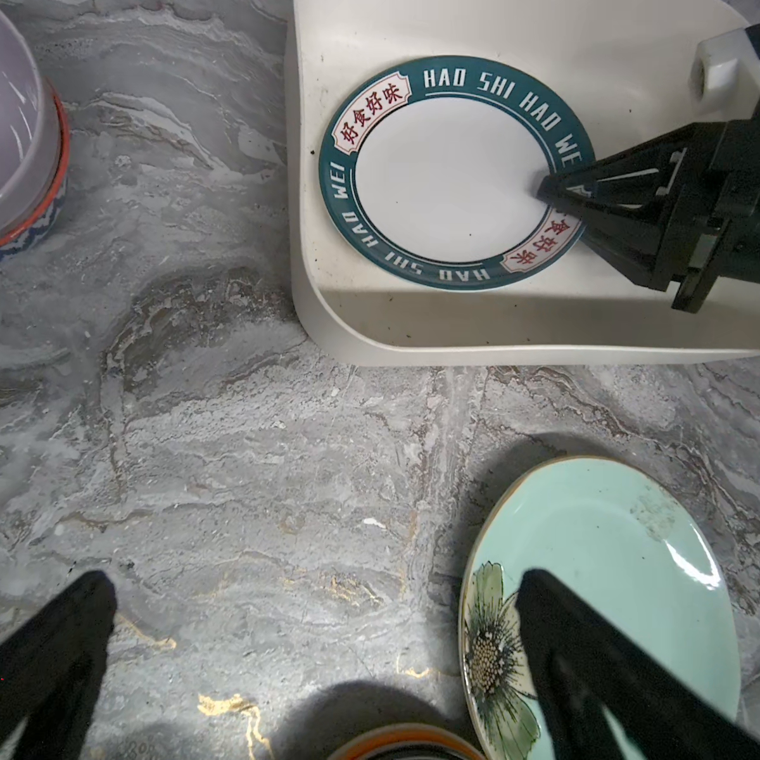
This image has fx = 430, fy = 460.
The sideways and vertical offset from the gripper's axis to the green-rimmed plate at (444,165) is 9.9 cm to the right and 6.4 cm up.
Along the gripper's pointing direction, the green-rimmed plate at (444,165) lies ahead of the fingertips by 28.9 cm.
